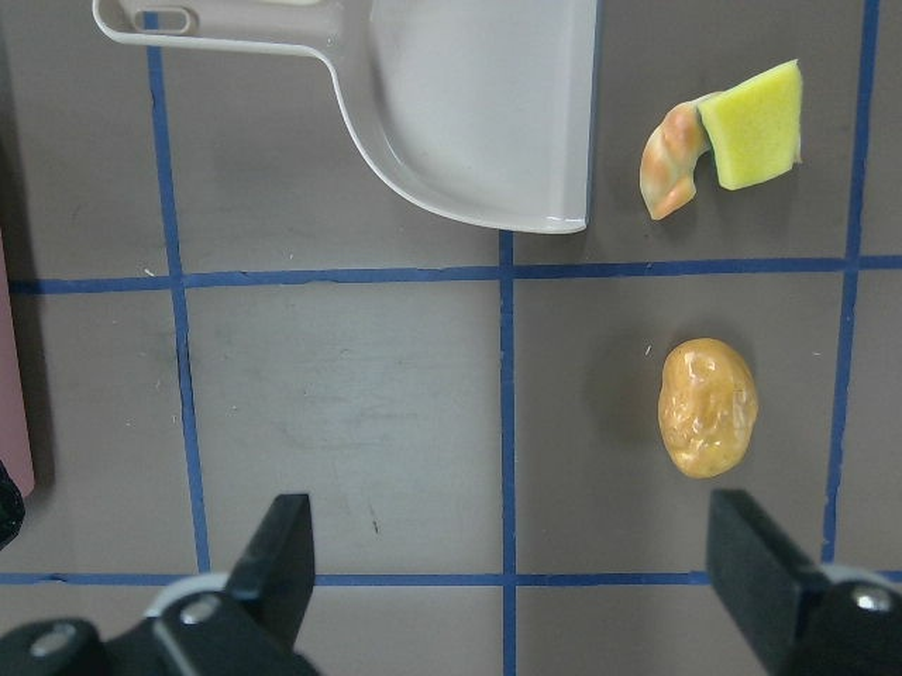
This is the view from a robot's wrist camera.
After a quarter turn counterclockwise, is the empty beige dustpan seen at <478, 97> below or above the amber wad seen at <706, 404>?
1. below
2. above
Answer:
1
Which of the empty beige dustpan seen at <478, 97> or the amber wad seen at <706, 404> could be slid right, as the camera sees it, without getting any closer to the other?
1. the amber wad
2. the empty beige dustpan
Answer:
1
